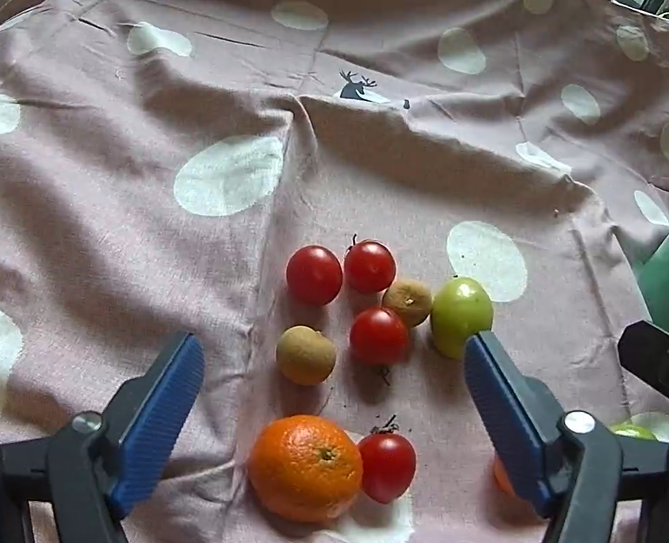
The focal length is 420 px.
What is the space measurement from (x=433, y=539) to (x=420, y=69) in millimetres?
421

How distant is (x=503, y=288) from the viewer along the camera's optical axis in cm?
26.4

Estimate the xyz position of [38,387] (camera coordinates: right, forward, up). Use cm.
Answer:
(-11.3, 12.9, -4.8)

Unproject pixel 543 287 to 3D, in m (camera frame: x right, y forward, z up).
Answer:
(0.149, 0.275, -0.014)

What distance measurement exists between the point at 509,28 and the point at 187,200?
0.48m

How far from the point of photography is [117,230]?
0.19 meters

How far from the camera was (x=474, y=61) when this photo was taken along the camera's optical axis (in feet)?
1.42

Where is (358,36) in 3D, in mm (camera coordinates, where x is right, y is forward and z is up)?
(27, 412, 258)

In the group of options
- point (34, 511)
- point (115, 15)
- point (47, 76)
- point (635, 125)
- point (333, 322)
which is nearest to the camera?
point (34, 511)

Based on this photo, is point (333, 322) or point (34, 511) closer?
point (34, 511)

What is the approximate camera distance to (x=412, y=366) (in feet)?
0.69

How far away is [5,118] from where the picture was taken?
209 millimetres

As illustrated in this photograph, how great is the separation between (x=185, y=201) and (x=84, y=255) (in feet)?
0.21

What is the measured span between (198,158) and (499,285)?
209 millimetres

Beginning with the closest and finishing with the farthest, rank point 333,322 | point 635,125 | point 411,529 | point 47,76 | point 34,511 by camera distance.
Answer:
point 34,511 → point 411,529 → point 333,322 → point 47,76 → point 635,125

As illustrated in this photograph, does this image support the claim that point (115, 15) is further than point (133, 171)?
Yes

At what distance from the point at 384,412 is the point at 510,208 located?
0.20 m

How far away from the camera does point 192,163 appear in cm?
23.6

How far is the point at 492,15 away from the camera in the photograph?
0.44m

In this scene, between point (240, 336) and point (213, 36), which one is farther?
point (213, 36)

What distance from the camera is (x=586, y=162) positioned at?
0.42 metres

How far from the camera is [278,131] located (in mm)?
241

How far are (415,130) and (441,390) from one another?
183mm
